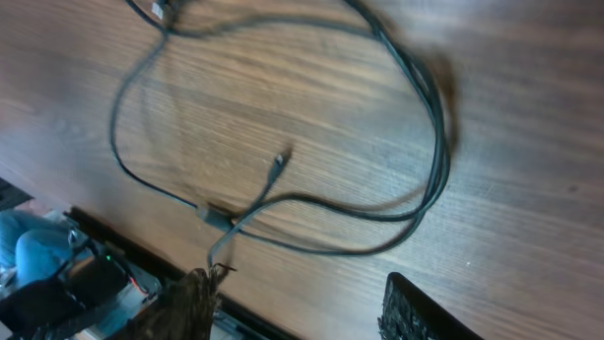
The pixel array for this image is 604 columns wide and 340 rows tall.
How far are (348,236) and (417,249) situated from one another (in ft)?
0.172

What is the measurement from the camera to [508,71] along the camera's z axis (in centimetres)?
14.2

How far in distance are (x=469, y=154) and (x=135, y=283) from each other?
0.521 metres

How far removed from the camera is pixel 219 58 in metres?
0.220

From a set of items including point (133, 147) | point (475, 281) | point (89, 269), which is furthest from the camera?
point (89, 269)

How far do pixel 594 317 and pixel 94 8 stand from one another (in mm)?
409

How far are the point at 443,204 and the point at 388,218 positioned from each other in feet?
0.130

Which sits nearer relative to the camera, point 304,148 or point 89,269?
point 304,148

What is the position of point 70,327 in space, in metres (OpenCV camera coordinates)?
(-0.305, 0.208, 0.418)

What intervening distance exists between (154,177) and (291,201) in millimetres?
184

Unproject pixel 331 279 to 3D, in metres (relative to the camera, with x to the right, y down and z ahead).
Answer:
(0.027, 0.100, 0.292)

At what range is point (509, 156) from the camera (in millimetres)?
160

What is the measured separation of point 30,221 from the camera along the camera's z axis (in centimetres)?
148.8

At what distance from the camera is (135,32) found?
248 mm

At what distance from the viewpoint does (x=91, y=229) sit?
52.5cm

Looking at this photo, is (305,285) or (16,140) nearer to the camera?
(305,285)

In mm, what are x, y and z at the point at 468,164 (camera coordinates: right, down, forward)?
(91, -3, 173)

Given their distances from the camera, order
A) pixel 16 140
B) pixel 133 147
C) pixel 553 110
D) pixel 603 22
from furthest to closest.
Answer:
pixel 16 140, pixel 133 147, pixel 553 110, pixel 603 22

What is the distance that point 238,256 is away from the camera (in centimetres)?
35.7

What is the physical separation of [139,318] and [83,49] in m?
0.322

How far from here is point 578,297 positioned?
0.182 metres

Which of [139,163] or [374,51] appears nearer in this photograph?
[374,51]

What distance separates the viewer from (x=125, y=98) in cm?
30.2
